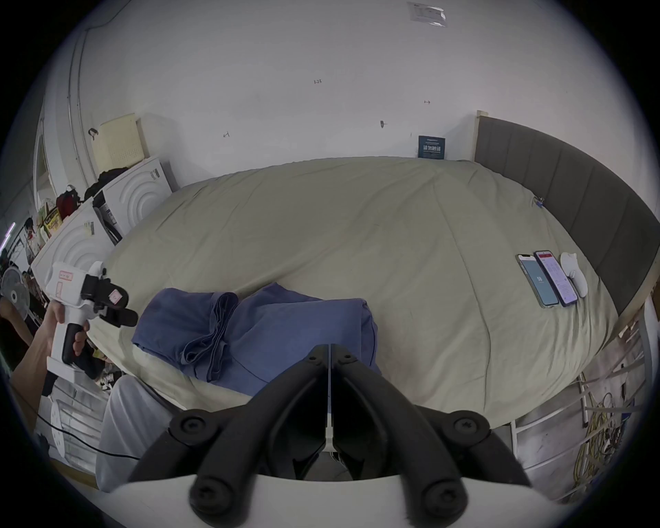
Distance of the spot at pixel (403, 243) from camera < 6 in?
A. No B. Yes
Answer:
A
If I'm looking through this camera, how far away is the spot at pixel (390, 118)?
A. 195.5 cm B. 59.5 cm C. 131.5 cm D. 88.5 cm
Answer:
D
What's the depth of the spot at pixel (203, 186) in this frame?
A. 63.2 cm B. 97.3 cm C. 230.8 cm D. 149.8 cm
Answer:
B
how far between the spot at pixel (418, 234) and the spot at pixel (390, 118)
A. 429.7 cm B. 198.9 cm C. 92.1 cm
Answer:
C
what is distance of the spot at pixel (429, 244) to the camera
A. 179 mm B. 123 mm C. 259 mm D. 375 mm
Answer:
D
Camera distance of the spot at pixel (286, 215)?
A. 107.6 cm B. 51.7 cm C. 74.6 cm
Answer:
B
